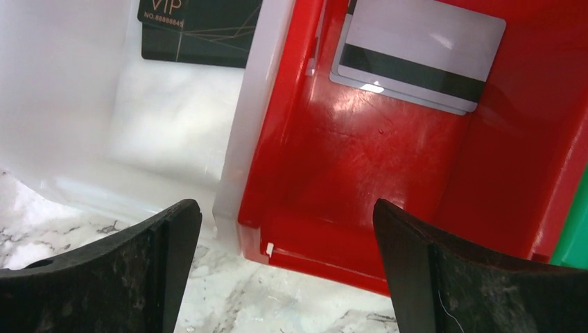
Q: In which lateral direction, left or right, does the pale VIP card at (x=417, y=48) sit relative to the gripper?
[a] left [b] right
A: b
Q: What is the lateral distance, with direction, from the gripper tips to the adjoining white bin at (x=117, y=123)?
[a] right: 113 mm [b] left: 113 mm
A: b
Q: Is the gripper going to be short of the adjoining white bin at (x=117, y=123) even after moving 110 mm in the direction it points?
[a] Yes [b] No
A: b
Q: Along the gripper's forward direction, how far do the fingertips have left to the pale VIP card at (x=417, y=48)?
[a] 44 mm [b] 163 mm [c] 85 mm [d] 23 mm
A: c
